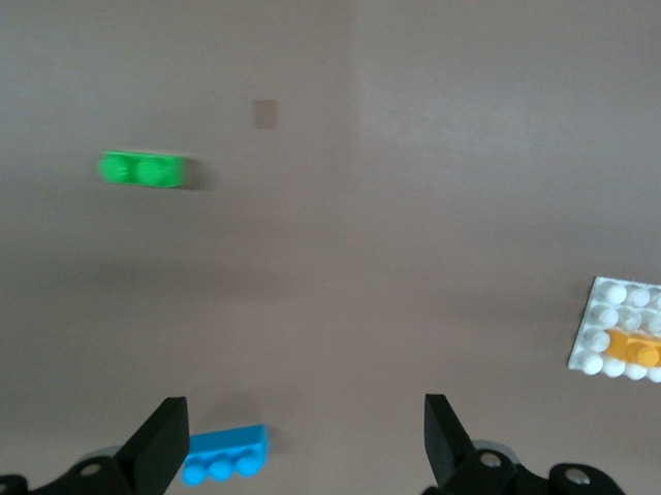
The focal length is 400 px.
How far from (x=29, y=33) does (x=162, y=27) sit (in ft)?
0.416

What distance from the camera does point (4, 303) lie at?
1.472ft

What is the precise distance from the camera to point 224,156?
1.415 ft

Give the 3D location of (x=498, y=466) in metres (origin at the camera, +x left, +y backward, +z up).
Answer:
(-0.042, -0.100, -0.054)

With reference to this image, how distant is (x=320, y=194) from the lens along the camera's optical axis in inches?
17.65

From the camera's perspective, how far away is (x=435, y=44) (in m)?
0.419

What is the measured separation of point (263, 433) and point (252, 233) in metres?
0.253

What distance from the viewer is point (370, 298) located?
1.581 ft

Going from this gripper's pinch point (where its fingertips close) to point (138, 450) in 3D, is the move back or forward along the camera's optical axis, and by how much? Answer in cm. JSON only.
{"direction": "back", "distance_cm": 5.0}

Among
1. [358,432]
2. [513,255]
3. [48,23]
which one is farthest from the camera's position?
[358,432]

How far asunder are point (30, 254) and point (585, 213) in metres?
0.641

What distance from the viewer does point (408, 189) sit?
45.4cm

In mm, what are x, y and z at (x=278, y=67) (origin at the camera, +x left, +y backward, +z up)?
(57, -414, 192)

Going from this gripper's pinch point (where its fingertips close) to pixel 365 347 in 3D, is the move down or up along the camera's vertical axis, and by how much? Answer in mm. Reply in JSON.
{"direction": "down", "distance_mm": 56}

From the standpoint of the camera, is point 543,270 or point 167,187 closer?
point 167,187

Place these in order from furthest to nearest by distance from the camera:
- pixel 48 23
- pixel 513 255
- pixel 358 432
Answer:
pixel 358 432 > pixel 513 255 > pixel 48 23

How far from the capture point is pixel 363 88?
0.425 metres

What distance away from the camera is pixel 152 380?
1.591 feet

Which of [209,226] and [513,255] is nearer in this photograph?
[209,226]

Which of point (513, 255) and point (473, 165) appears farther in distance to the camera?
point (513, 255)

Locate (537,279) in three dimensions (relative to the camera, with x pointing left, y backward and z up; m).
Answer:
(-0.253, -0.494, -0.035)

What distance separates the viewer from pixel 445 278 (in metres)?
0.483

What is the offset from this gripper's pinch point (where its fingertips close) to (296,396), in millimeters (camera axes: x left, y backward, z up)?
(36, -341, -121)

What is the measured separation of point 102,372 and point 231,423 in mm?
168

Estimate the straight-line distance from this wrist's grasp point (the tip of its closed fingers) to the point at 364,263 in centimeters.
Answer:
31.4

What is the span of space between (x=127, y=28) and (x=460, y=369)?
539 millimetres

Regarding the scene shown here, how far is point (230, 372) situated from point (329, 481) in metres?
0.209
